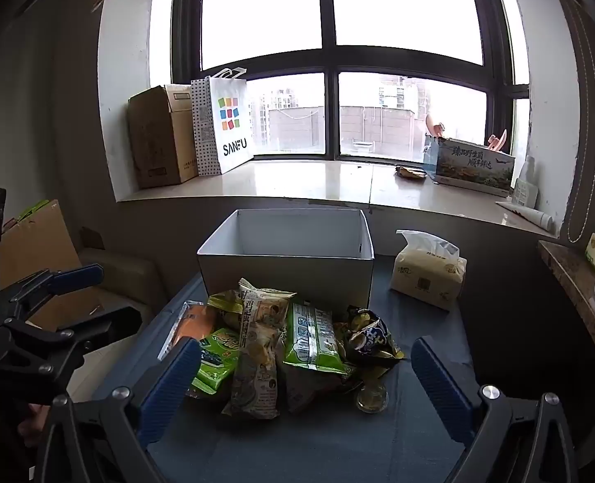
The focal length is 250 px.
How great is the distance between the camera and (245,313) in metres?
0.30

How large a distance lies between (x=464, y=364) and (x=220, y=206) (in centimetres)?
66.6

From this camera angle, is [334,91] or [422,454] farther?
[334,91]

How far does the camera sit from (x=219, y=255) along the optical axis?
395 mm

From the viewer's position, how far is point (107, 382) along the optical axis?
11.17 inches

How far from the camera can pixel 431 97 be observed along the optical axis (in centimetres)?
83.2

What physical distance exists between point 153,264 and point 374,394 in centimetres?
89.5

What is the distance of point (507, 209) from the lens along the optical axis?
559mm

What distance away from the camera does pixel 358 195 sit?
23.93 inches

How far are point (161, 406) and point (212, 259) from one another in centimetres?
35.0

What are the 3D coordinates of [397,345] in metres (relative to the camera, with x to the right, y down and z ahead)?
(0.158, 0.161, 0.350)

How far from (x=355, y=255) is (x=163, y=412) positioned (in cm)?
54.6

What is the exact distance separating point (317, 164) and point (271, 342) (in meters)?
0.80

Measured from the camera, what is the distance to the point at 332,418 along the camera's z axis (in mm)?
257

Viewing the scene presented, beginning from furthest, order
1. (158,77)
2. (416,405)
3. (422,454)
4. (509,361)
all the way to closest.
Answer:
1. (158,77)
2. (509,361)
3. (416,405)
4. (422,454)

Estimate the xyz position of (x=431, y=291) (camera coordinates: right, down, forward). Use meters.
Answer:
(0.247, 0.088, 0.414)

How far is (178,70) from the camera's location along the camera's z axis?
3.194ft

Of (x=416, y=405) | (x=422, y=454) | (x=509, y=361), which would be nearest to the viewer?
(x=422, y=454)

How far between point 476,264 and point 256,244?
1.810 feet

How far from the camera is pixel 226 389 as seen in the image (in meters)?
0.26

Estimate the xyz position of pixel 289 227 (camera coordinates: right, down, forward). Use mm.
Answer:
(-18, -33, 575)

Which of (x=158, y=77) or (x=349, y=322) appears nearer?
(x=349, y=322)

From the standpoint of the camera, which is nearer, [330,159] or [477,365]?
[477,365]
